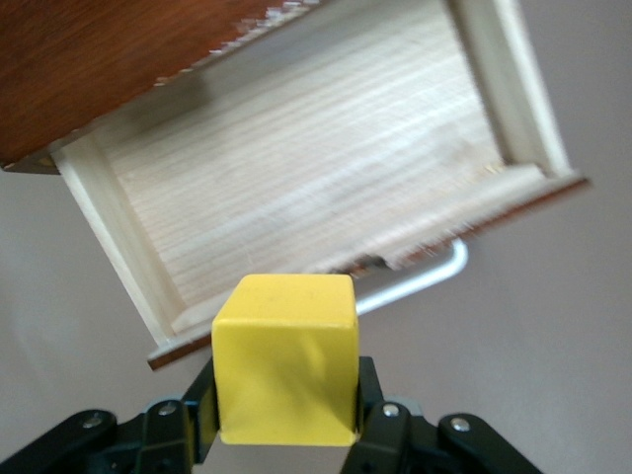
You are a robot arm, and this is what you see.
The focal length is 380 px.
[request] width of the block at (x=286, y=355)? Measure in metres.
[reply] 0.051 metres.
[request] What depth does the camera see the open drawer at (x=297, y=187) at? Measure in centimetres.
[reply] 31.5 centimetres.
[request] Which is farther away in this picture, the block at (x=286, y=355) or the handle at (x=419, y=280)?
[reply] The handle.
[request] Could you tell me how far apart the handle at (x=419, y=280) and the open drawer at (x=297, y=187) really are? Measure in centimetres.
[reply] 12.2 centimetres.
